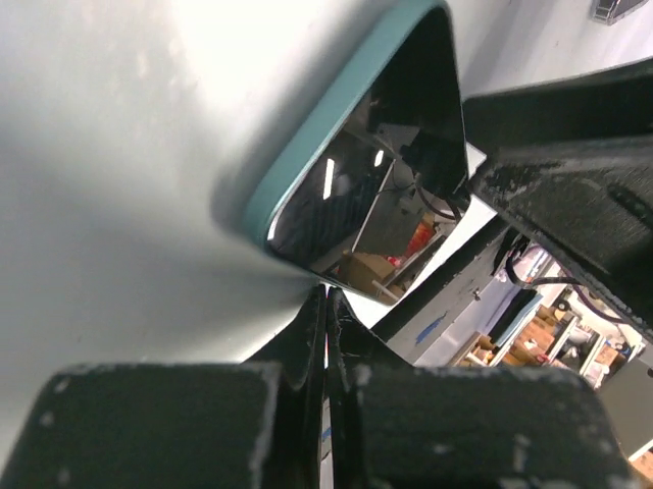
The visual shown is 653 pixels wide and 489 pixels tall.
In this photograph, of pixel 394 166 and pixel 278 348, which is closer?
pixel 278 348

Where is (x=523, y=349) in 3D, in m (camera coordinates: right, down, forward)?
(2.119, 1.119, 4.328)

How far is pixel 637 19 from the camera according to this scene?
10.67 inches

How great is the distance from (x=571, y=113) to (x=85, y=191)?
152 millimetres

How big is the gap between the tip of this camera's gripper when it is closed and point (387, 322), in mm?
132

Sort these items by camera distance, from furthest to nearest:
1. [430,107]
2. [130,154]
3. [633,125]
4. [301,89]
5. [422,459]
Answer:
[633,125], [430,107], [301,89], [130,154], [422,459]

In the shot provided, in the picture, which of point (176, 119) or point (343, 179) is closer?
point (176, 119)

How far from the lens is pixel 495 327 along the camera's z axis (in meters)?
0.883

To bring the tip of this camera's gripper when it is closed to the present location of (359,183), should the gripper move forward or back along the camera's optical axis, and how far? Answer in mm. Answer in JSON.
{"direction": "back", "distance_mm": 41}

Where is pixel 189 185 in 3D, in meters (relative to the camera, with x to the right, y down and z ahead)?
(-0.028, -0.012, 0.079)

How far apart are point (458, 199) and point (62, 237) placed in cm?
14.9

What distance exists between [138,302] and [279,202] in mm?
38

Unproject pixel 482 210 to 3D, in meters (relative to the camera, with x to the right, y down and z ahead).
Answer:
(0.103, -0.025, 0.270)

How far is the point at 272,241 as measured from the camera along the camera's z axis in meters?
0.094

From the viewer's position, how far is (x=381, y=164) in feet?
0.361

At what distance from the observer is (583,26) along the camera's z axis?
0.661 feet

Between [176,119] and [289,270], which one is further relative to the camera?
[289,270]

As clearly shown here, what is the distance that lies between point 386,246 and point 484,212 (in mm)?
158

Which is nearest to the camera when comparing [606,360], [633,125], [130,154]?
[130,154]

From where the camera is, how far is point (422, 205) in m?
0.151

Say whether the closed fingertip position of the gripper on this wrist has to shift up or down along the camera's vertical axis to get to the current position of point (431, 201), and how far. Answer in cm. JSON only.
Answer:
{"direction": "up", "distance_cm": 3.6}

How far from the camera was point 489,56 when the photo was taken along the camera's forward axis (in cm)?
14.4

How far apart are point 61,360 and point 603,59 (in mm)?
344

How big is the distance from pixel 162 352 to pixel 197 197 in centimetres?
4.6

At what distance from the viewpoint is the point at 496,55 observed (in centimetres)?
14.8

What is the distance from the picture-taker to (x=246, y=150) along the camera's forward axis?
8.5cm

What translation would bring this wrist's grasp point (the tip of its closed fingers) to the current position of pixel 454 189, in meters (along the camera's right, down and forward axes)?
(0.053, -0.042, 0.015)
